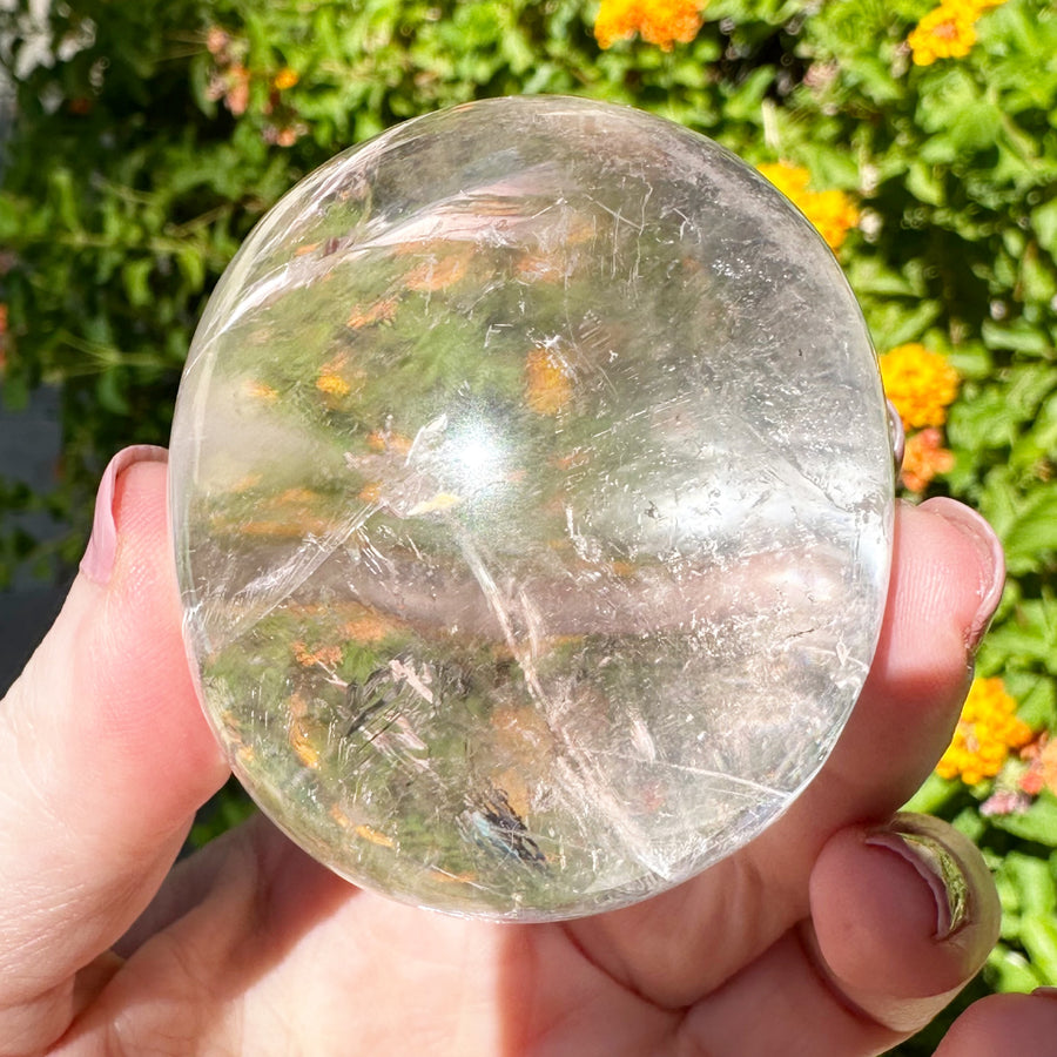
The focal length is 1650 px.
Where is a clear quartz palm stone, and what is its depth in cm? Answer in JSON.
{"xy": [529, 509], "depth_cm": 12.1}
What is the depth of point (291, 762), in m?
0.127
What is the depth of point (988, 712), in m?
0.172
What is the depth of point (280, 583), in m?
0.124
